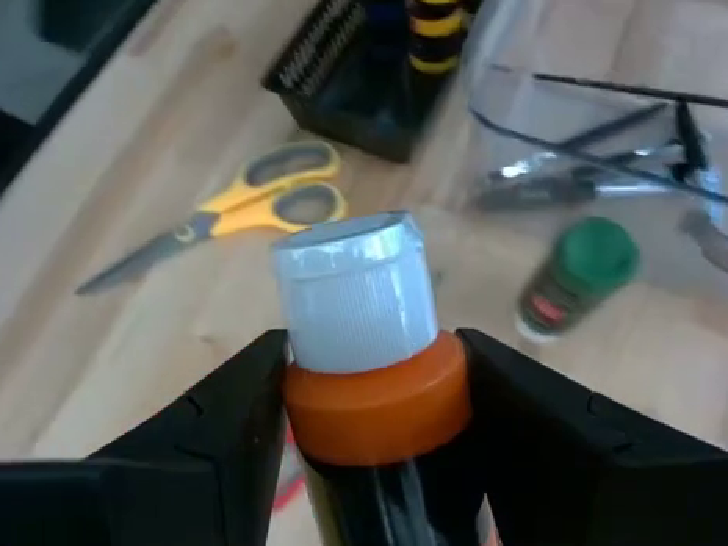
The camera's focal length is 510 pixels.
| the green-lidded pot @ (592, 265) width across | 3.1 centimetres |
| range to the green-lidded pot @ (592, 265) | 20.6 centimetres |
